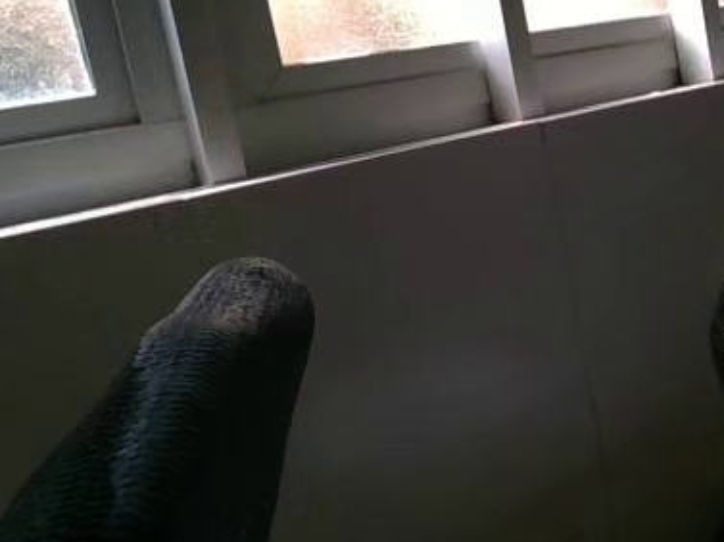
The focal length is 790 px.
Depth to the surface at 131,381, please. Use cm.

7.4

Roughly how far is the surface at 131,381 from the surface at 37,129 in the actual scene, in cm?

35.3

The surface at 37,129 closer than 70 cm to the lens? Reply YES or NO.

YES

